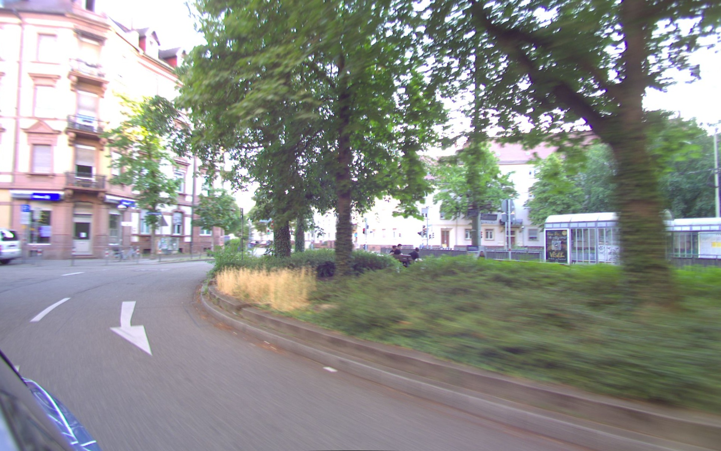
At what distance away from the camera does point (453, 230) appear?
56225mm

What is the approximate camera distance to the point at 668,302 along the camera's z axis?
15.7ft

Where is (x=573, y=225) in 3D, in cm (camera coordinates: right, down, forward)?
(1115, 7, 1908)

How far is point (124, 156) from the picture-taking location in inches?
1015

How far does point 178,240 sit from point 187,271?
16.9 meters

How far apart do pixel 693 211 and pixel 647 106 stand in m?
39.4

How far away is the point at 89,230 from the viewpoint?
29924 millimetres

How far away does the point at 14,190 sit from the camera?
24.0 meters

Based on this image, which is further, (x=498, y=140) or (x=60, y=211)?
(x=60, y=211)

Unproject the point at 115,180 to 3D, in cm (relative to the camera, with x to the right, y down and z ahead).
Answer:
(-1543, -273, 2410)

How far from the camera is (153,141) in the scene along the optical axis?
25.7 meters

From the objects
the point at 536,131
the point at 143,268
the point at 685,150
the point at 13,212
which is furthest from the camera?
the point at 685,150

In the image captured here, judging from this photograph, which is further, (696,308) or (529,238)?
(529,238)

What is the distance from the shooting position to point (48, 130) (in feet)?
80.1

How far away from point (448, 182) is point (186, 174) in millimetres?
26081

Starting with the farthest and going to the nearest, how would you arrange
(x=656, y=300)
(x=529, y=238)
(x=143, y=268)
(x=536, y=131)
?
(x=529, y=238) → (x=143, y=268) → (x=536, y=131) → (x=656, y=300)

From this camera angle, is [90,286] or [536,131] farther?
[90,286]

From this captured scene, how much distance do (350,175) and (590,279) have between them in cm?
555

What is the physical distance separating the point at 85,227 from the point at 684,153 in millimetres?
53317

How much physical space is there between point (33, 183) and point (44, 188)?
77 centimetres

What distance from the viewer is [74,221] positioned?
82.6 feet

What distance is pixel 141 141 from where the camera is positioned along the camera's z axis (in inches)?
1183

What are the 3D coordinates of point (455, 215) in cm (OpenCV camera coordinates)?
(1394, -118, 5212)
